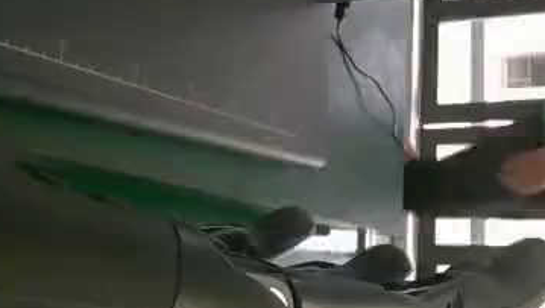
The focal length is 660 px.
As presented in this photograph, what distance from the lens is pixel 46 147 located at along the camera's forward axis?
1.164 ft

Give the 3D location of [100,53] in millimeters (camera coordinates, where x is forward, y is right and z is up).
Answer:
(364, -88, 54)

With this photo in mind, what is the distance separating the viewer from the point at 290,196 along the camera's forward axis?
23.52 inches

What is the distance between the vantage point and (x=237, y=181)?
1.679 ft

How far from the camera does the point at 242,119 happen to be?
0.492 meters

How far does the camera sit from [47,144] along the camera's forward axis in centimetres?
35.4

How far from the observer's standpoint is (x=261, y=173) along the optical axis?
21.43 inches

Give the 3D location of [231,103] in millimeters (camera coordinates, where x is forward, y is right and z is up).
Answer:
(478, -27, 36)

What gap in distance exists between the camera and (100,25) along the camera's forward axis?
1.190 ft

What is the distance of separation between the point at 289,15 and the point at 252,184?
5.67 inches

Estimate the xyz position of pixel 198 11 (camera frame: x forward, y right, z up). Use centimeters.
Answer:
(44.0, -4.7, 9.4)

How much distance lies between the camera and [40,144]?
35.1 centimetres

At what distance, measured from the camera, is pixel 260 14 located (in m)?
0.512
